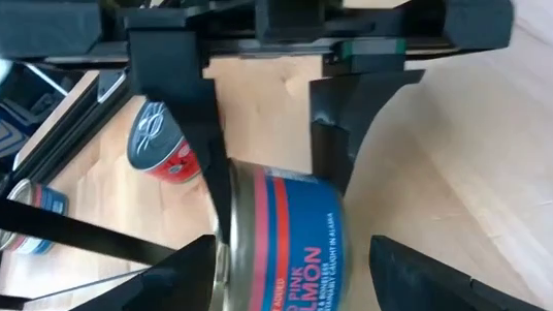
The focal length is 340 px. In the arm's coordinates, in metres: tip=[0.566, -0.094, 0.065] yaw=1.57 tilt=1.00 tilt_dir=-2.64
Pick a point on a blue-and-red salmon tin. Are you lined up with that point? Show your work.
Blue-and-red salmon tin: pixel (288, 270)
Spot straight below the gripper: (298, 248)
Gap right in the image ≈ -0.004 m
Gap up in the image ≈ -0.007 m
Image right, in the arm's axes = (cos(yaw), sin(yaw)) = (cos(1.57), sin(1.57)) = (0.001, 1.000)
Image up, in the arm's axes = (-sin(yaw), cos(yaw)) = (-1.000, 0.001)
Move = gap right * image right + gap up * image up = -0.004 * (0.001, 1.000) + (-0.007) * (-1.000, 0.001) = (0.007, -0.004) m
Goal = tip + move = (0.566, -0.094) + (0.007, -0.004) = (0.573, -0.098) m
Length of the move = sqrt(0.007^2 + (-0.004)^2) = 0.008 m
Lined up (within 0.02 m)? 0.008 < 0.02, so yes
